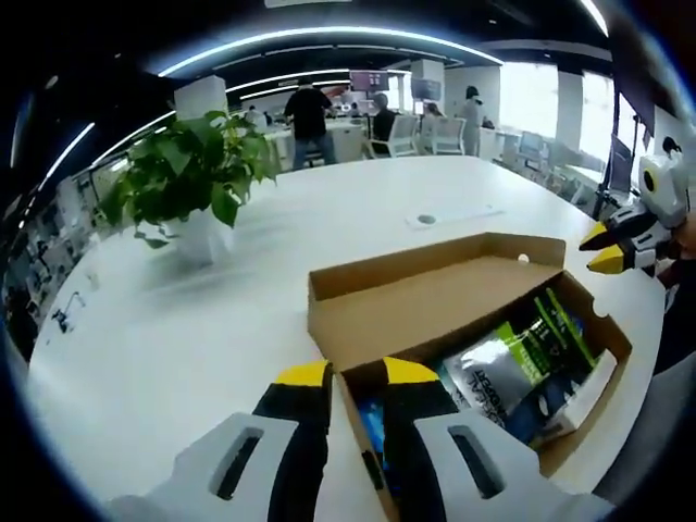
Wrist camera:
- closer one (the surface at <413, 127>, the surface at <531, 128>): The surface at <413, 127>.
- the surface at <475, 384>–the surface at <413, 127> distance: 2.93 m.
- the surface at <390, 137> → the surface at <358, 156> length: 0.67 m.
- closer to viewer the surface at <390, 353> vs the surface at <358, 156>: The surface at <390, 353>.
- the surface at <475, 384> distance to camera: 0.16 m.
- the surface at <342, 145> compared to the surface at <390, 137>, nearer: The surface at <390, 137>.
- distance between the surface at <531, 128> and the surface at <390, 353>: 5.62 m.
